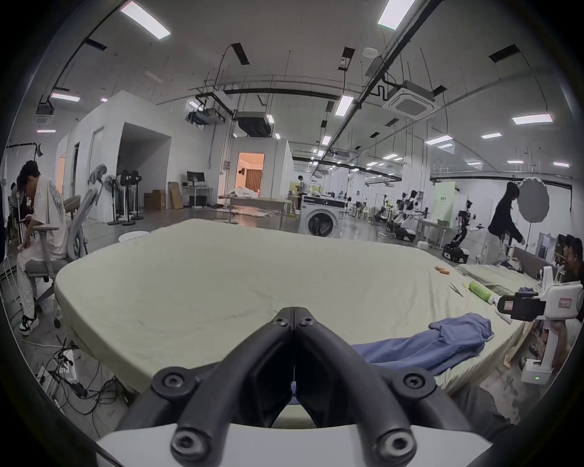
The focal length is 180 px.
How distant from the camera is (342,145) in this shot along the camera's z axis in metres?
8.53

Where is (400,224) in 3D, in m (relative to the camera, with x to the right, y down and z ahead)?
(3.345, -0.284, 4.717)

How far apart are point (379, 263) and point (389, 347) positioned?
2.057 feet

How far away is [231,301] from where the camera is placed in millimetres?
429

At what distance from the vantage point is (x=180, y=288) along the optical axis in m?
0.42

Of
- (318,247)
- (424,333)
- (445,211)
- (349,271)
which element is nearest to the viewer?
(424,333)

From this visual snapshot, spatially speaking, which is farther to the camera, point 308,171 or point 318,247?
point 308,171

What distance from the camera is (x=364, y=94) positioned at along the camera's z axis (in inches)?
125.49

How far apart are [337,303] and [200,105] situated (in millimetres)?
6913

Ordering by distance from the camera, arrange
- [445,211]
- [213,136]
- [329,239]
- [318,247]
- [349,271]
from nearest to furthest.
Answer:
[349,271], [318,247], [329,239], [445,211], [213,136]

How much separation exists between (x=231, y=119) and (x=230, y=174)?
93.16 inches

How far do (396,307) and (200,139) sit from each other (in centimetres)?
743.6

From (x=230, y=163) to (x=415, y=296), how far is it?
25.514 feet

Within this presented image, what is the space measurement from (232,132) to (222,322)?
7843 mm

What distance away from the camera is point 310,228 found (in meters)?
2.43

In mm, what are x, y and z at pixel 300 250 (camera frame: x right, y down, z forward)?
(45, 89, 929)

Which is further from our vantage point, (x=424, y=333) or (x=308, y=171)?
(x=308, y=171)

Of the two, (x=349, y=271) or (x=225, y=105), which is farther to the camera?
(x=225, y=105)

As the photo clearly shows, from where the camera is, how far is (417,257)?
3.400ft

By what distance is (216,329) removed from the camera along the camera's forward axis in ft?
1.05

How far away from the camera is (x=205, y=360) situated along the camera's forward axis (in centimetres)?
23.7

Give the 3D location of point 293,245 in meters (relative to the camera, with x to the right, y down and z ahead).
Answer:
(0.008, 0.070, 0.987)

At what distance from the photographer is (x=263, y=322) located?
0.38 m
